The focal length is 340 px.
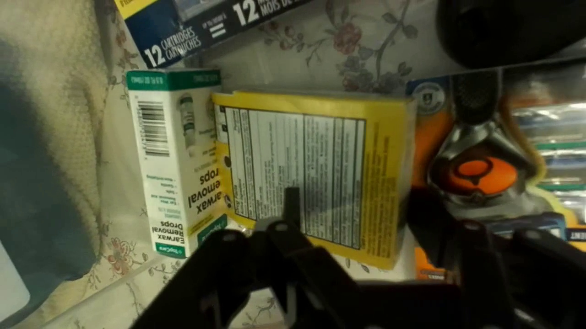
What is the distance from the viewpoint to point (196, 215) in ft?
0.593

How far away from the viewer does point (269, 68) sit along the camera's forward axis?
187 mm

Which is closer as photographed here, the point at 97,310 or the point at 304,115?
the point at 304,115

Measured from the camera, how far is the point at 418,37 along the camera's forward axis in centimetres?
16.0

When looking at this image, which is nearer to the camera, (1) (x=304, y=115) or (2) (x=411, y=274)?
(1) (x=304, y=115)

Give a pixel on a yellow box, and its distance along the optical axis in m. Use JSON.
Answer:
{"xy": [327, 160], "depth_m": 0.148}

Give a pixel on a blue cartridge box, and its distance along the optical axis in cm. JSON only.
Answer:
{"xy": [201, 34], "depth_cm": 16.7}

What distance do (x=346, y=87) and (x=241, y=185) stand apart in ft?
0.251

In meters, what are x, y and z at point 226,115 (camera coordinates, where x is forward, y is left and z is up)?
(0.169, 0.035, 0.026)

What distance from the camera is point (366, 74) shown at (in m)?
0.173

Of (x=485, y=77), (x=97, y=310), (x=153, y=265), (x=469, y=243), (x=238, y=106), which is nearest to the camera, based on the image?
(x=469, y=243)

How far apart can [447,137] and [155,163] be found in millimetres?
141

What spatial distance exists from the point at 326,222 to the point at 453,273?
0.068 meters

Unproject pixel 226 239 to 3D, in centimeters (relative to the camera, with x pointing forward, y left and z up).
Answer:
(11.4, 2.3, -2.5)

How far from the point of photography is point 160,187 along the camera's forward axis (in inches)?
6.84

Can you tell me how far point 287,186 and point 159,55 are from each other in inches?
3.85

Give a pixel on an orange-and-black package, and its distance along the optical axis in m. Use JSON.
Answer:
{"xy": [485, 174], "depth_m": 0.150}

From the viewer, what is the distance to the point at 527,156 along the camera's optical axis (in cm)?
14.2

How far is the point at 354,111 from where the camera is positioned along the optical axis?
0.437 feet

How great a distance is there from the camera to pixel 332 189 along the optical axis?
0.152 meters
